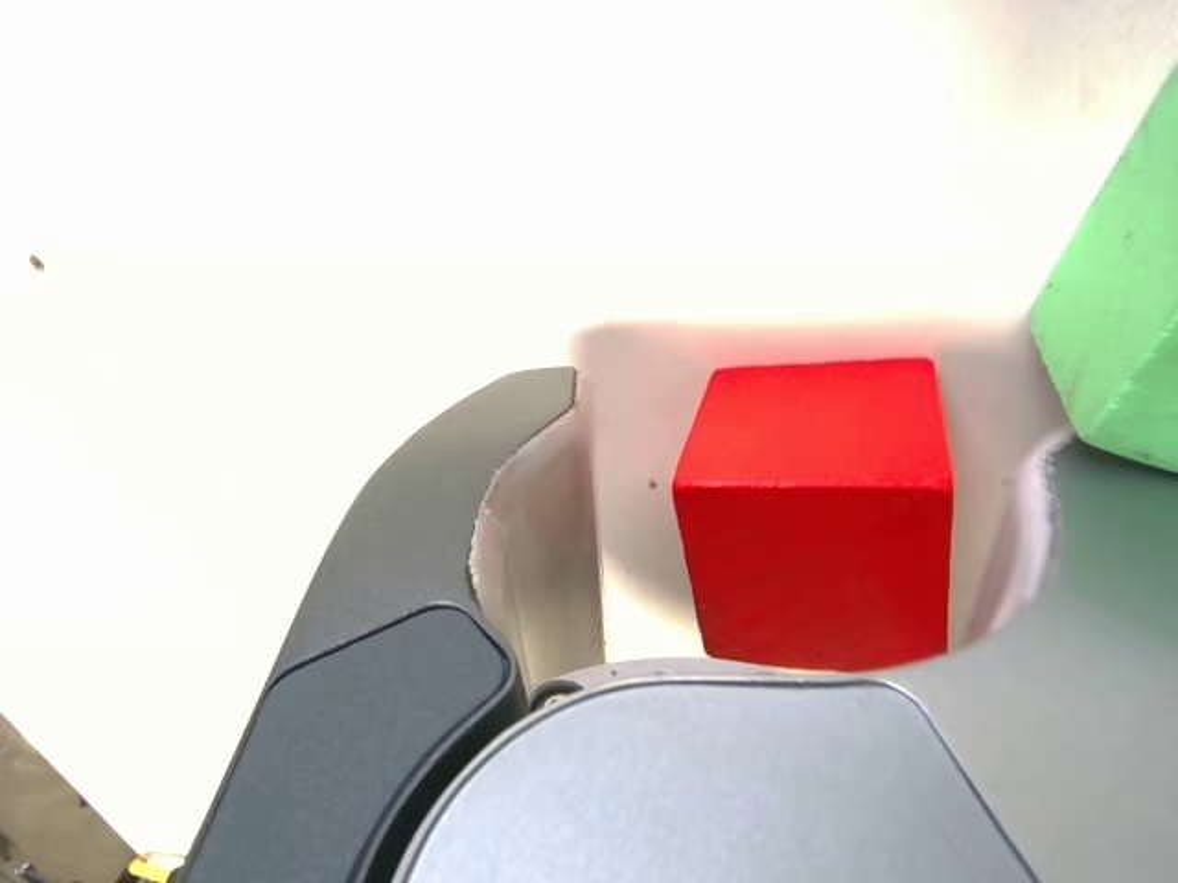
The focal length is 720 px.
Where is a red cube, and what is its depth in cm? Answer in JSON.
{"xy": [816, 473], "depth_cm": 10.7}
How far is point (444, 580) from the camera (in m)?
0.08
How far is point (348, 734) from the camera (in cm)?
6.3
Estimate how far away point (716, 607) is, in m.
0.12
